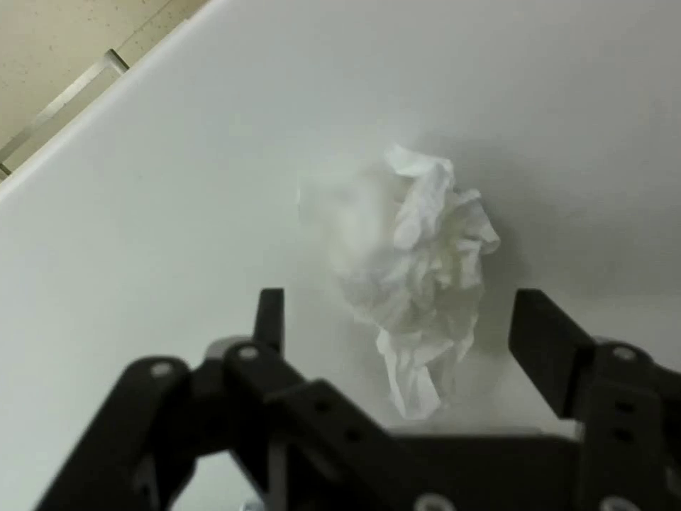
Measured from the camera, the crumpled paper at x=429, y=263 is 0.162 metres away.
The crumpled paper at x=429, y=263 and the spot at pixel x=477, y=115 are 0.046 metres apart.
From the lens, the spot at pixel x=6, y=435 is about 0.211 metres away.
